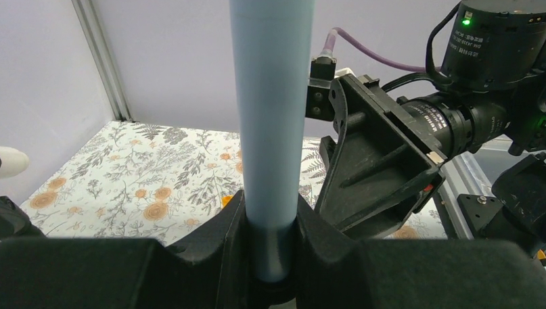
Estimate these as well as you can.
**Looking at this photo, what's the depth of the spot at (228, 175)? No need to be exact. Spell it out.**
Fifty-five centimetres

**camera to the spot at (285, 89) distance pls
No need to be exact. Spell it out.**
Seven centimetres

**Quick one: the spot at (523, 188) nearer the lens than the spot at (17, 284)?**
No

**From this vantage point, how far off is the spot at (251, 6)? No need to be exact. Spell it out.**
Six centimetres

